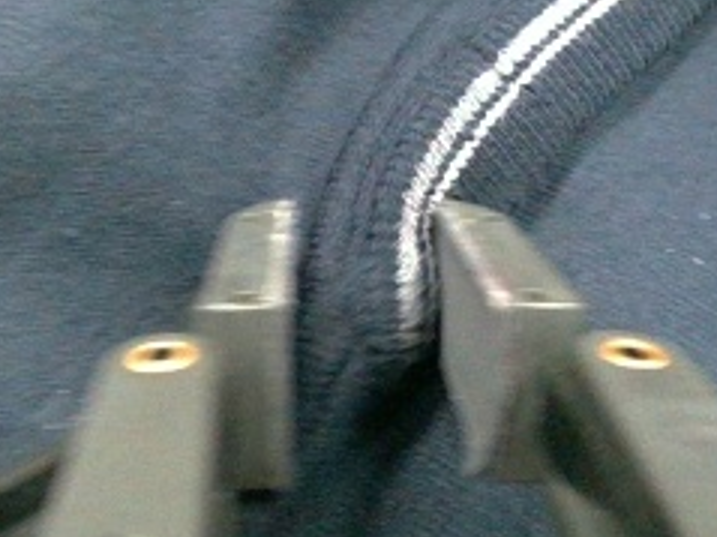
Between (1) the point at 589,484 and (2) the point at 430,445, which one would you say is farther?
(2) the point at 430,445

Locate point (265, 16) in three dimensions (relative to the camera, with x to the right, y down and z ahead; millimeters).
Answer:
(-19, -50, 130)

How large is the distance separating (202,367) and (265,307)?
1.2cm

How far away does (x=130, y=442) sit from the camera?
0.195 ft

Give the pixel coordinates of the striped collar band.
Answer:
[445,151]

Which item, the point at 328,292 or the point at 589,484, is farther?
the point at 328,292

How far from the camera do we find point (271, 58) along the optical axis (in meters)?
0.127

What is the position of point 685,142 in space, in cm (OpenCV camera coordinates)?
(7.5, -2.9, 15.4)

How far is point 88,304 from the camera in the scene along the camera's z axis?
4.21 inches

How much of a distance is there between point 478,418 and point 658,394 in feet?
0.085

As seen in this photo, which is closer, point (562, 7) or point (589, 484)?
point (589, 484)

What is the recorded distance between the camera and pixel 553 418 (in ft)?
0.257

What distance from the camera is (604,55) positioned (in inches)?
5.40

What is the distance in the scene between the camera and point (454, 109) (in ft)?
0.381

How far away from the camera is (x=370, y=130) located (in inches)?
4.51

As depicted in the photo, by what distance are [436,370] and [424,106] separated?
46mm

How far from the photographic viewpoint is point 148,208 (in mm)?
112

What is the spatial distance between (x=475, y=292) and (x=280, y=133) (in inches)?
2.02
